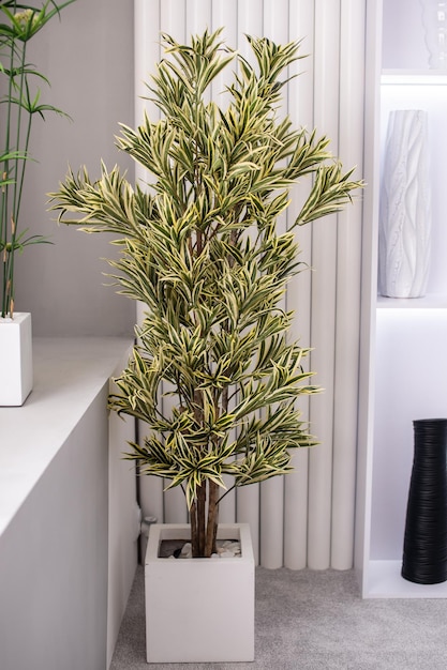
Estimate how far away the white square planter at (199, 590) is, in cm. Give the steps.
Edges: (187, 524), (187, 663)
True size ≈ 34.5 cm
Size in pixels = 663 − 524 = 139 px
Focal length ≈ 890 px
Depth = focal length × true size ÷ size in pixels = 890 × 34.5 ÷ 139 = 220.9 cm
